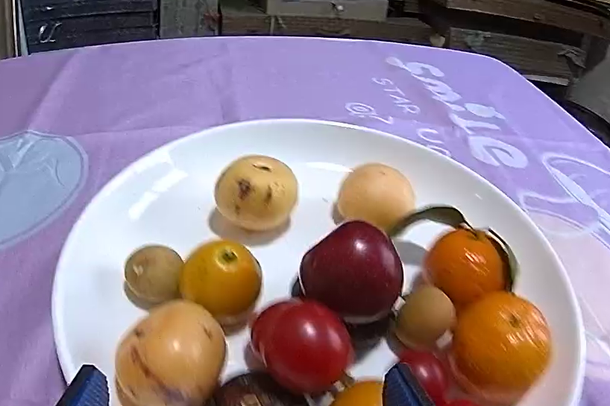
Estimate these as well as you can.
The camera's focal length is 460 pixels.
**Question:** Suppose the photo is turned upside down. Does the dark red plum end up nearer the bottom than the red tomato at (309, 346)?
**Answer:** Yes.

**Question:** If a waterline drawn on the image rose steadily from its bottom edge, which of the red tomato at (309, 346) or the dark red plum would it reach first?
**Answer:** The red tomato.

